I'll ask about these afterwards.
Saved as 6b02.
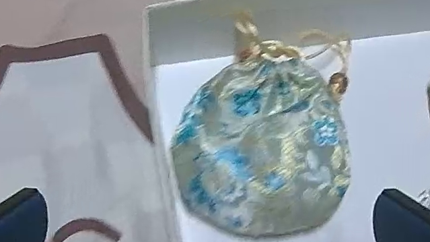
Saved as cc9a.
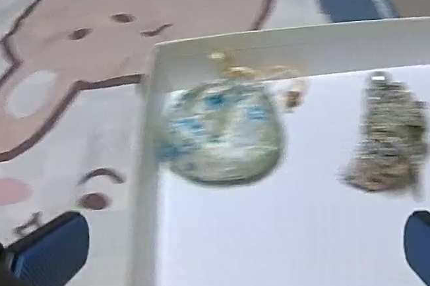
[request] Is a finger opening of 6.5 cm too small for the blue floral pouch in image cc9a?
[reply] yes
